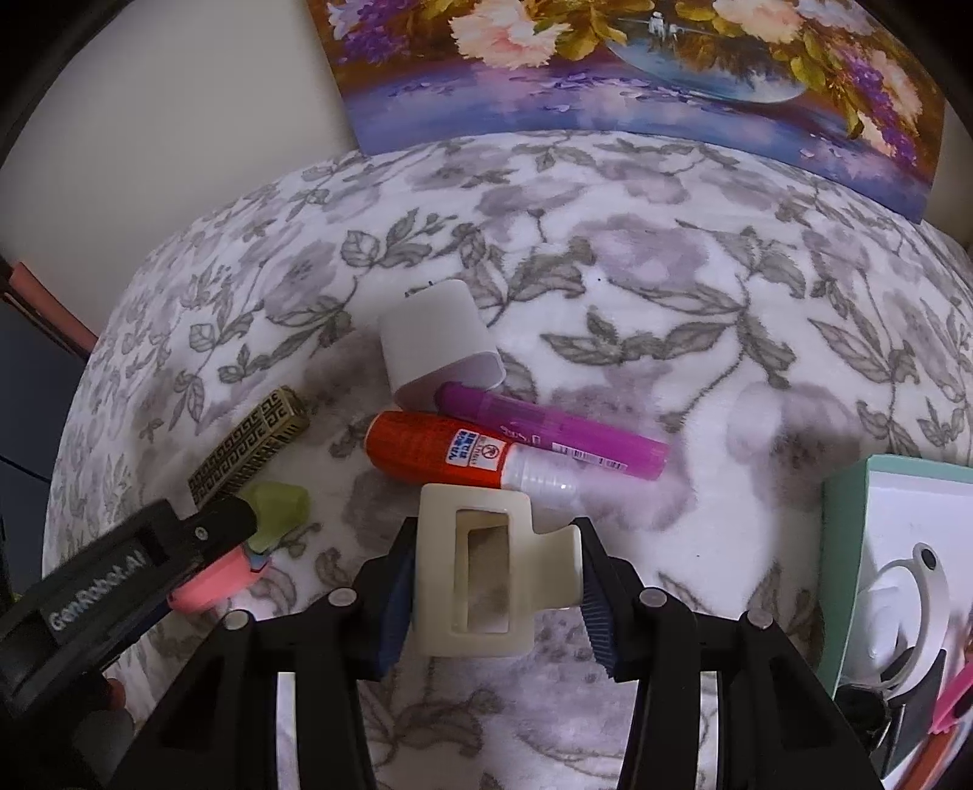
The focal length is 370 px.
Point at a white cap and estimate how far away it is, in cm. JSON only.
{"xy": [432, 341], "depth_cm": 13.5}
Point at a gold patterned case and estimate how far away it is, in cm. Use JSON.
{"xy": [250, 453], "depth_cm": 14.7}
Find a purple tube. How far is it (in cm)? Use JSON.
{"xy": [548, 432], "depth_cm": 12.4}
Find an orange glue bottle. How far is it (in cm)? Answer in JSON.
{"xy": [450, 450], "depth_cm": 12.3}
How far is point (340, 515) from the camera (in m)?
0.143
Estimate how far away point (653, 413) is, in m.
0.134
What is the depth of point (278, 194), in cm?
28.3
